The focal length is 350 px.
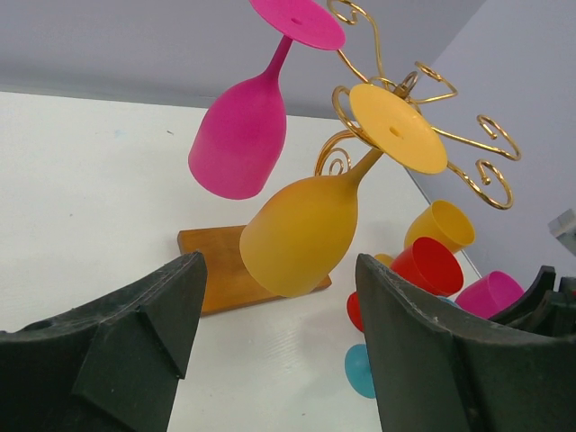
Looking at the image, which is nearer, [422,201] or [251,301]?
[251,301]

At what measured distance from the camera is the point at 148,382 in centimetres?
9.2

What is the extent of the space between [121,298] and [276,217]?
185mm

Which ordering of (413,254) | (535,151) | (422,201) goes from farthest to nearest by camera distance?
(422,201) → (535,151) → (413,254)

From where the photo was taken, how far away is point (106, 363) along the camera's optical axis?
71 millimetres

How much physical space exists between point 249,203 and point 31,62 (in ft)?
1.288

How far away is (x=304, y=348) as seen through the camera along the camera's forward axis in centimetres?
48.8

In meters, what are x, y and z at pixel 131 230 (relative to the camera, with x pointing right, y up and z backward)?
(-0.217, -0.015, -0.475)

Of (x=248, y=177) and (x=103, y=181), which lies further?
(x=103, y=181)

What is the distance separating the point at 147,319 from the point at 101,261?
0.398 meters

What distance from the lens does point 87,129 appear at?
1.766ft

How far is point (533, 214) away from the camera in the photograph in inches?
29.09

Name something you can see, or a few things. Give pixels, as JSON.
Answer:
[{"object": "magenta glass", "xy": [238, 135]}, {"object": "yellow glass", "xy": [301, 234]}]

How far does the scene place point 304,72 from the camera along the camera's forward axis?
29.75 inches

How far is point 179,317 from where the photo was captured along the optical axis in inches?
4.52

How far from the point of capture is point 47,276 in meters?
0.397

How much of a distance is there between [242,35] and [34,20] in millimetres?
307

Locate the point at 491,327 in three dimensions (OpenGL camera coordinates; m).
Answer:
(0.042, -0.023, -0.074)
